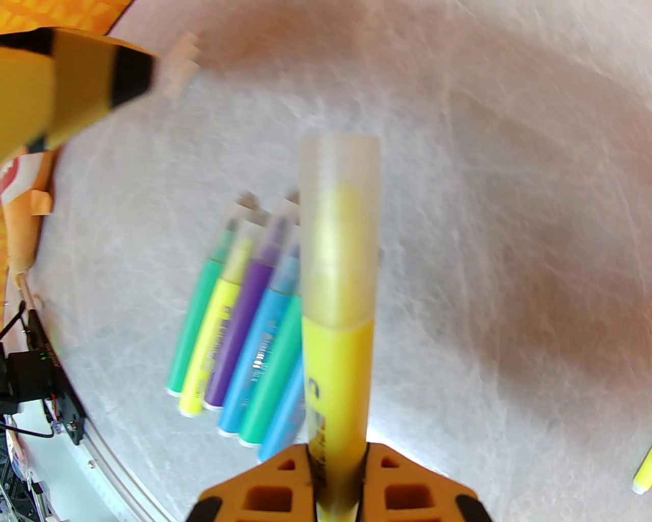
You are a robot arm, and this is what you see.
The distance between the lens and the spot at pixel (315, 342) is 6.4 centimetres.
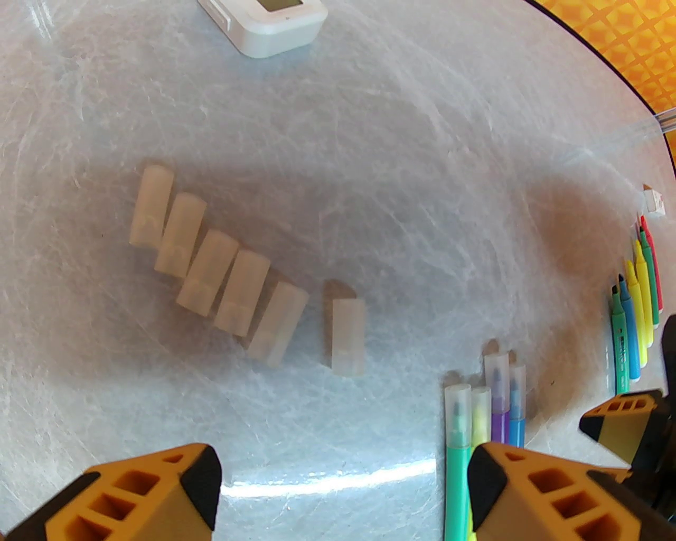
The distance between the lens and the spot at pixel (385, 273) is 18.2 centimetres.
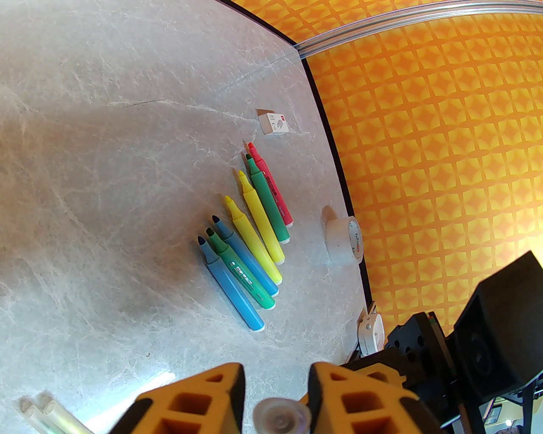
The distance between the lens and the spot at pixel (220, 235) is 27.9 centimetres.
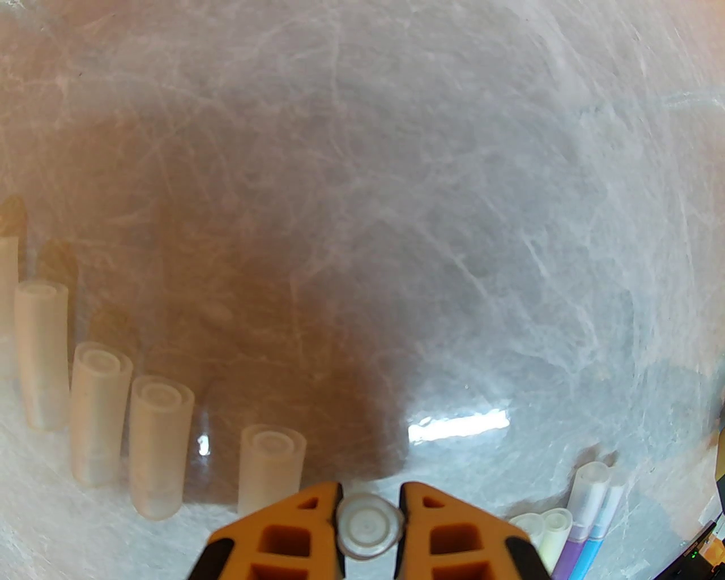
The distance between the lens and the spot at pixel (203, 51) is 6.6 centimetres.
